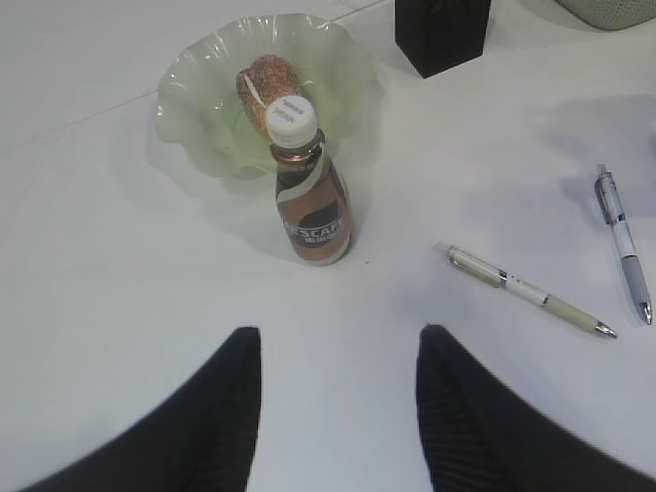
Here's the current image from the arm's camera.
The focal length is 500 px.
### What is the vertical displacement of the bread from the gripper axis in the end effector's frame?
Move 1.3 inches up.

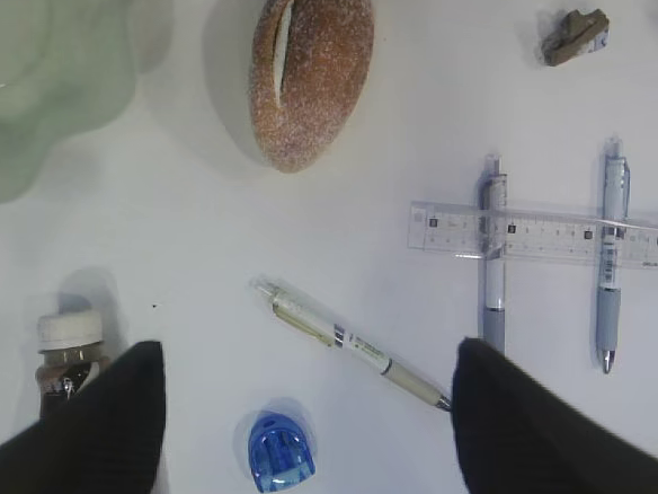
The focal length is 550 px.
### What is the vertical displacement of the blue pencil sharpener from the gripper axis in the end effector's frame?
Move 6.3 inches down.

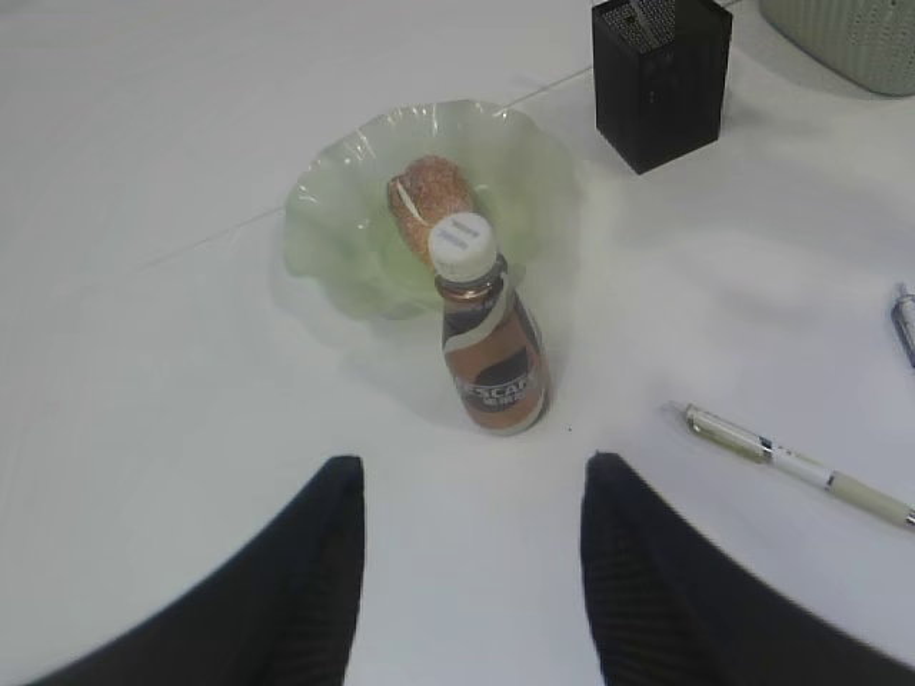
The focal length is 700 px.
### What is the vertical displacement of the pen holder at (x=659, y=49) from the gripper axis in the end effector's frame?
Move 2.8 inches up.

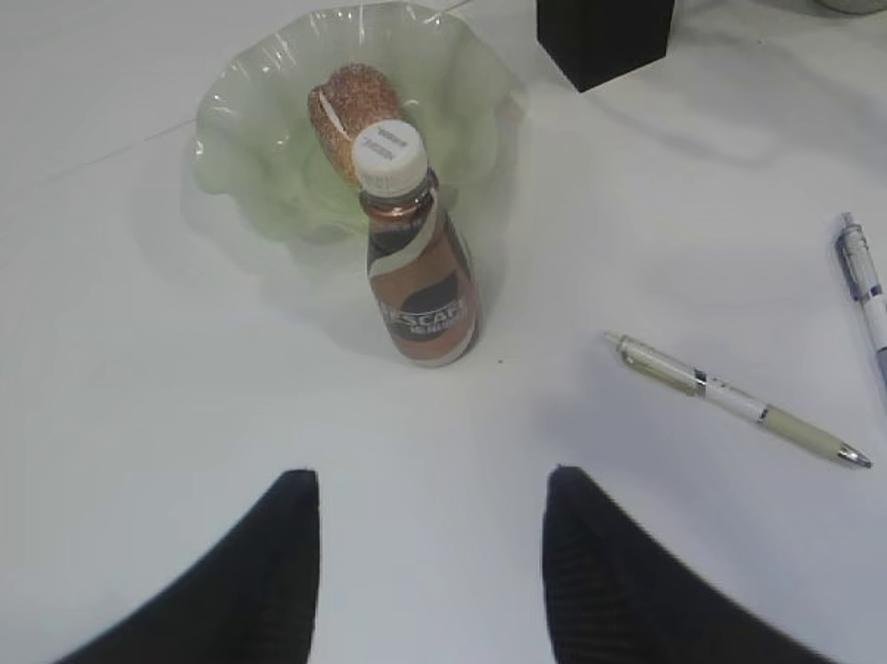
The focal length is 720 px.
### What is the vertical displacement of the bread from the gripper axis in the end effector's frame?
Move 1.7 inches up.

